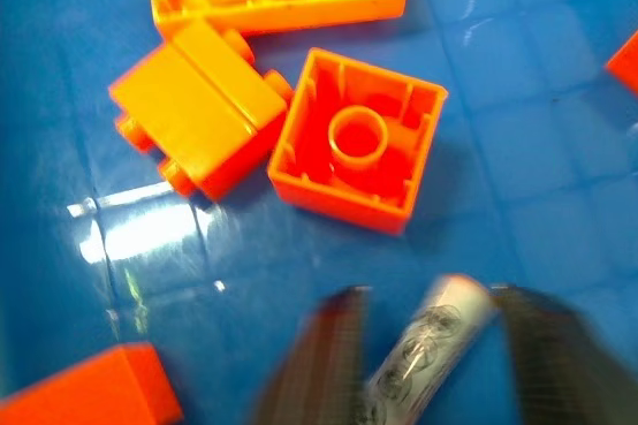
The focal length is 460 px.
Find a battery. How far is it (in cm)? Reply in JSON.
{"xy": [416, 364], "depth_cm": 10.7}
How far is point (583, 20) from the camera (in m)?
0.141
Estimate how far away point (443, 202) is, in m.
0.127
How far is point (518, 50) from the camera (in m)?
0.138
